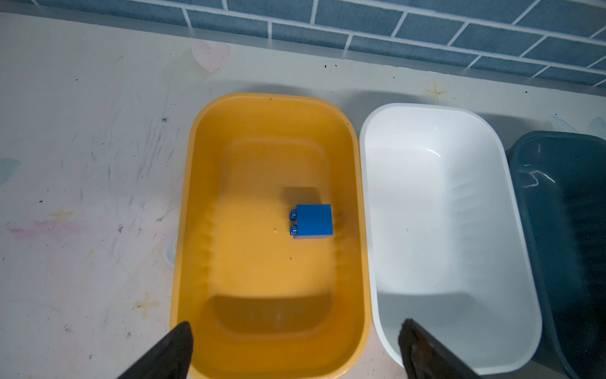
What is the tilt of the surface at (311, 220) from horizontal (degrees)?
1
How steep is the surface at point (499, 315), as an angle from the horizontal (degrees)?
83
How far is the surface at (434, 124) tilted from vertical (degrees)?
10
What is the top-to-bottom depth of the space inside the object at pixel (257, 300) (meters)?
0.063
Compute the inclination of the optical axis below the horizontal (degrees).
71
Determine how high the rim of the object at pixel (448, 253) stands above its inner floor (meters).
0.062
